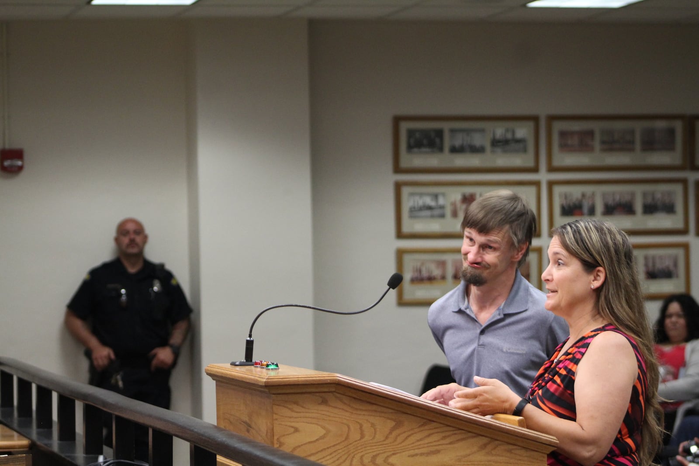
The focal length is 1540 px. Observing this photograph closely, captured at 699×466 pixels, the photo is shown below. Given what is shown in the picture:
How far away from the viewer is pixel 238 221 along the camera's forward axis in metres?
9.68

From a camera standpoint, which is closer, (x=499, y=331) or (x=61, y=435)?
(x=499, y=331)

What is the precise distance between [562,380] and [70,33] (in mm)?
7151

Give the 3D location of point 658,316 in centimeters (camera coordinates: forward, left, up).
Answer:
(1086, -218, -59)

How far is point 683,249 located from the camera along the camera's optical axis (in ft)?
36.0

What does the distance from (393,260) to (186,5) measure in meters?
2.54

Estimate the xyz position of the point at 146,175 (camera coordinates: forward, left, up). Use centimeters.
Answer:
(1014, 134, 38)

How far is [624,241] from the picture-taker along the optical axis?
11.5ft

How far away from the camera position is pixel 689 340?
9.36m

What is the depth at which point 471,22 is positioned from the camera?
34.9ft

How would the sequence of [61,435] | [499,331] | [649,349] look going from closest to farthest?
1. [649,349]
2. [499,331]
3. [61,435]

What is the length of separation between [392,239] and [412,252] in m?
0.17

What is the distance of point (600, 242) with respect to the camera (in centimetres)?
348

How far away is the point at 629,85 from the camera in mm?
10953

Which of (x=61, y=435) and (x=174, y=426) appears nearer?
(x=174, y=426)

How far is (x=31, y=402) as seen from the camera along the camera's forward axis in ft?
21.0

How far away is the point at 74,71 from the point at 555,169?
3364 mm

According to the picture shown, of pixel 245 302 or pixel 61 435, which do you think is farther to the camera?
pixel 245 302

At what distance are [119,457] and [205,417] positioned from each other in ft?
16.6

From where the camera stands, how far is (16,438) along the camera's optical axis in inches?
219

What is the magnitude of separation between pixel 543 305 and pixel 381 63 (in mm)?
6038

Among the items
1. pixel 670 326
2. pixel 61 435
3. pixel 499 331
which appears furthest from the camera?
pixel 670 326

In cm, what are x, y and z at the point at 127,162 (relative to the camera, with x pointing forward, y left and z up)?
(1009, 146, 47)
